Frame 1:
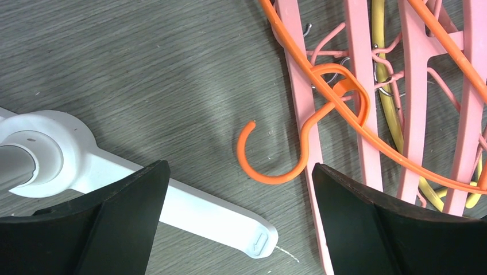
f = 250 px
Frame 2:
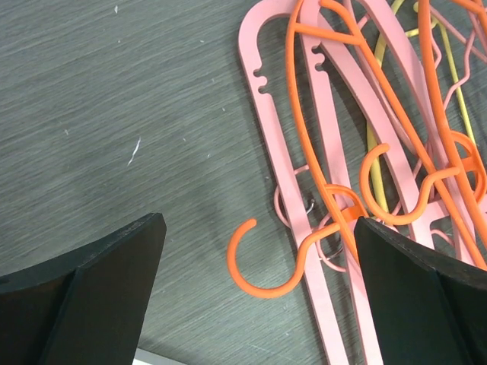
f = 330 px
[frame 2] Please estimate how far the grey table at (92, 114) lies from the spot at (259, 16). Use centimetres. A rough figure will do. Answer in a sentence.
The straight-line distance between the grey table at (92, 114) and the spot at (259, 16) is 16 cm.
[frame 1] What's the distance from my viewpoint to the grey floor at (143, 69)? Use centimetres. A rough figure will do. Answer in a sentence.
From the lens, the grey floor at (143, 69) is about 19 cm away.
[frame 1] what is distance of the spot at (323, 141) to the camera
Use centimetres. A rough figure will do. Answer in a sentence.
The spot at (323, 141) is at a depth of 23 cm.
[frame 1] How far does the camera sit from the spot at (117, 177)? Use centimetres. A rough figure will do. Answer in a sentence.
The camera is separated from the spot at (117, 177) by 18 cm.
